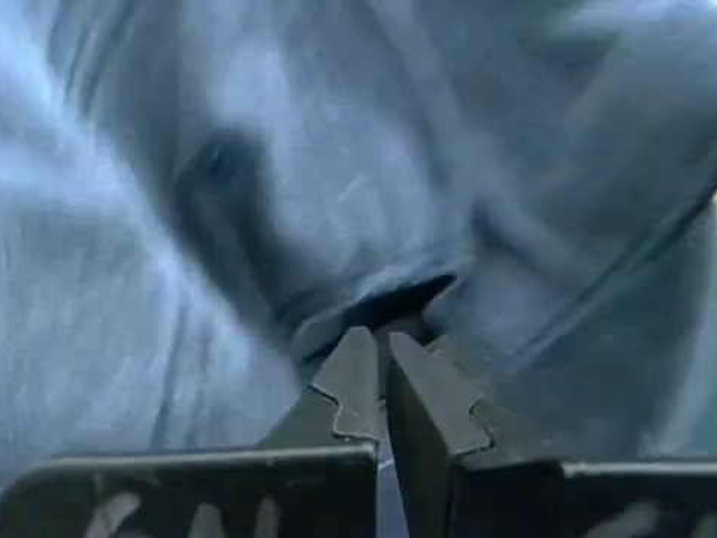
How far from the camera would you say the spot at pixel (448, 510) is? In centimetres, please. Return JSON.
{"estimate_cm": 6.5}
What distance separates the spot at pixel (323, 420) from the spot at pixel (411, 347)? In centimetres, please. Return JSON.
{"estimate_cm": 3.4}
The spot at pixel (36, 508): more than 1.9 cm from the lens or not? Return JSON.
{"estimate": true}
